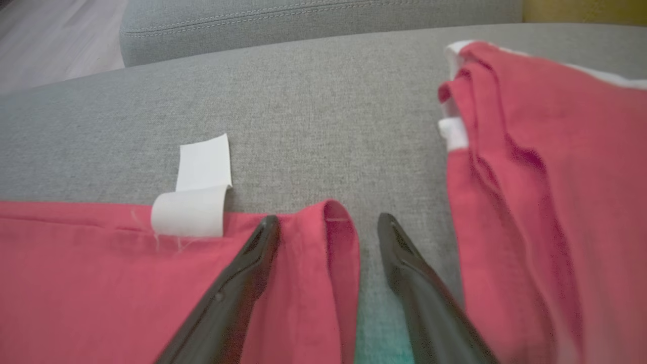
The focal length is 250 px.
Point [594, 124] has a depth from the camera of 7 centimetres.
For point [256, 260] versus point [76, 138], the deeper object is point [76, 138].
From the viewpoint of this photo, point [191, 260] is 9 centimetres away.
The estimated distance from point [530, 161] to point [256, 260] is 8 centimetres.
The distance from the camera to point [530, 161] is 6 centimetres.
